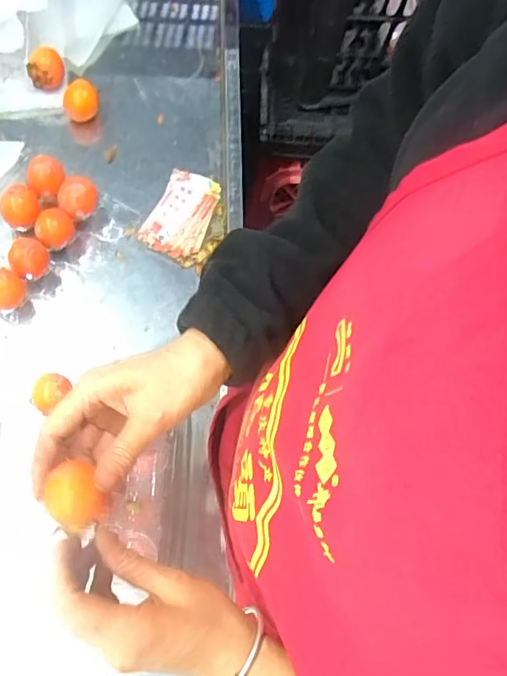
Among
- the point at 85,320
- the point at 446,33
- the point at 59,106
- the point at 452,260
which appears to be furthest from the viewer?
the point at 59,106

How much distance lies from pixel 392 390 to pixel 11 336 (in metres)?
0.481

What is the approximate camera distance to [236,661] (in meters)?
0.282

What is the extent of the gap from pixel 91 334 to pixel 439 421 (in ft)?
1.602

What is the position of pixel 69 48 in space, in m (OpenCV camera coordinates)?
(-0.241, -0.352, 0.693)

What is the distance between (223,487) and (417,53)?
1.113ft

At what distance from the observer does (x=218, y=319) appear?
0.351 metres

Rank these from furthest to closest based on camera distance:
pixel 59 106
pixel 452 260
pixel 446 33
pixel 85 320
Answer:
pixel 59 106
pixel 85 320
pixel 446 33
pixel 452 260

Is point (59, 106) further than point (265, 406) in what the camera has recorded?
Yes

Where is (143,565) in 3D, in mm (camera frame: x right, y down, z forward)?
(-71, 147, 299)

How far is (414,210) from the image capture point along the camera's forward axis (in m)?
0.234

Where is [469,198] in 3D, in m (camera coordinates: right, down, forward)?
(0.074, -0.045, 0.211)

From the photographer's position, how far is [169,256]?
0.625 meters

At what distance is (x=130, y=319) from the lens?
61.0cm

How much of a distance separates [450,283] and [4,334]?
49.8 cm

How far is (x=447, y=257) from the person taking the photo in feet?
0.678

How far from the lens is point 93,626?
0.821 ft

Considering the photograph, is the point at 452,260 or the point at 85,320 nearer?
the point at 452,260

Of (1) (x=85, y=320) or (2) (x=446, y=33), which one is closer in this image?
(2) (x=446, y=33)

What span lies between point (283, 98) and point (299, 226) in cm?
72.2

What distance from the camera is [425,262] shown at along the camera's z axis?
214mm

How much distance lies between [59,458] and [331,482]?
0.614 ft

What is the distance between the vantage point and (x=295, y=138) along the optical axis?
0.984 m
